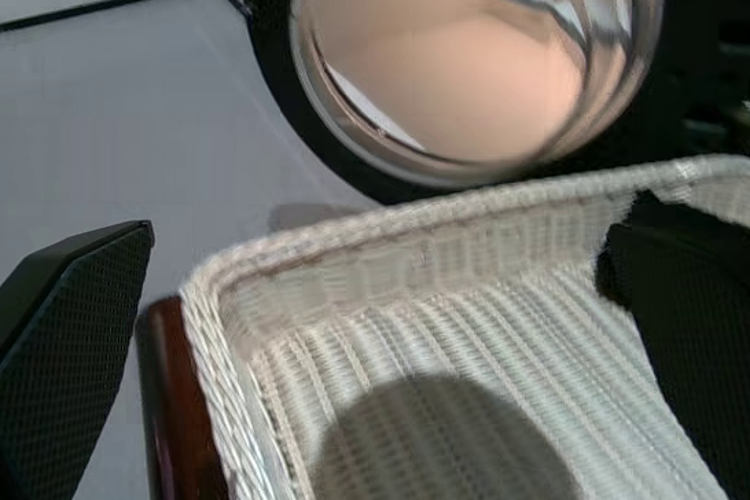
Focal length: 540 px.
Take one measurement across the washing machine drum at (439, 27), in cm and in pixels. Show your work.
Physical size ≈ 33.9 cm
Endpoints: (250, 27), (660, 27)
Apparent size = 660 − 250 = 410 px
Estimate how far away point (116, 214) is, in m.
0.910
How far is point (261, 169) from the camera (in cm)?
98.0
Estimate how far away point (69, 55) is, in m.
1.400
